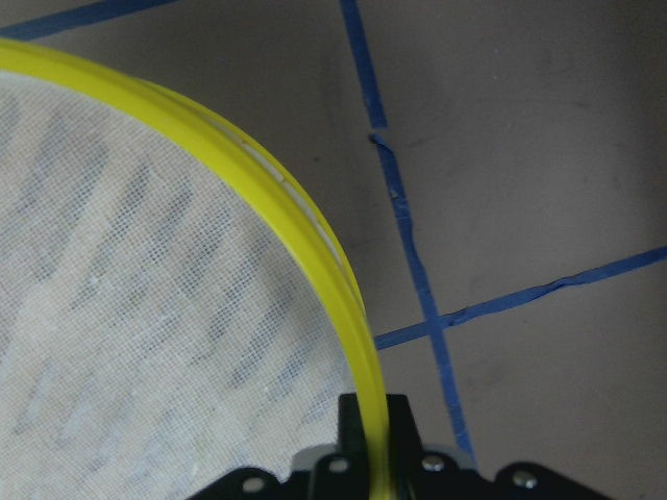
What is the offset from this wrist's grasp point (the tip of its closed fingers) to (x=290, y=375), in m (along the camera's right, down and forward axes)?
(-0.027, -0.016, 0.001)

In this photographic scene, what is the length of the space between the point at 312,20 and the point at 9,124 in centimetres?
18.7

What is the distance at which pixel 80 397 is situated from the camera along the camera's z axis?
6.71 inches

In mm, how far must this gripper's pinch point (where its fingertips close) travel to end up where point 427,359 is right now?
179

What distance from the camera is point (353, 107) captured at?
0.29 meters

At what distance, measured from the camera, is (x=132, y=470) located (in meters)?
0.17

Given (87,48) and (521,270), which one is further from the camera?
(521,270)

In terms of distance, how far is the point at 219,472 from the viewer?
168 millimetres

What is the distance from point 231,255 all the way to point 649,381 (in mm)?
344

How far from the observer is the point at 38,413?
17.1 cm

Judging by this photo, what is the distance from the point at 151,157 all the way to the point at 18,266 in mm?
61

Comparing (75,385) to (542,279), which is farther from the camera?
(542,279)

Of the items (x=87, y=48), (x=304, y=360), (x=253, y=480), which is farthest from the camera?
(x=87, y=48)

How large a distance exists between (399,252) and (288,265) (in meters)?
0.17

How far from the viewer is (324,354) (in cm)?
15.6

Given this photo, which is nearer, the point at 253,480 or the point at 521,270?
the point at 253,480

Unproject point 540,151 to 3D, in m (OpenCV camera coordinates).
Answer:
(0.132, -0.064, 0.313)

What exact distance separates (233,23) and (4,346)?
0.674 feet

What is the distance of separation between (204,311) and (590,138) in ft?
0.91

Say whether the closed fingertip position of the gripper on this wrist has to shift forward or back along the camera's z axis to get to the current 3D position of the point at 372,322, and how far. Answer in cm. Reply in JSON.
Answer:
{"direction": "forward", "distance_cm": 16.1}

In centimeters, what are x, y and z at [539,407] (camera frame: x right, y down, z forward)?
(14.6, 11.3, 34.7)

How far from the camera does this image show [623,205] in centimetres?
32.6

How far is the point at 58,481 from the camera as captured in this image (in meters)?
0.17

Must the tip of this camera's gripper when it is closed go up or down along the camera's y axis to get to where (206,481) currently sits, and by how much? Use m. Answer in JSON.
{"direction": "down", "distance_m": 0.023}

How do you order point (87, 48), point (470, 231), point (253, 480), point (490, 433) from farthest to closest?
point (490, 433), point (470, 231), point (87, 48), point (253, 480)

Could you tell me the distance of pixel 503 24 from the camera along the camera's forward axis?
295 mm

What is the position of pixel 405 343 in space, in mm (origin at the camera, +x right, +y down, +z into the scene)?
(47, 63, 326)
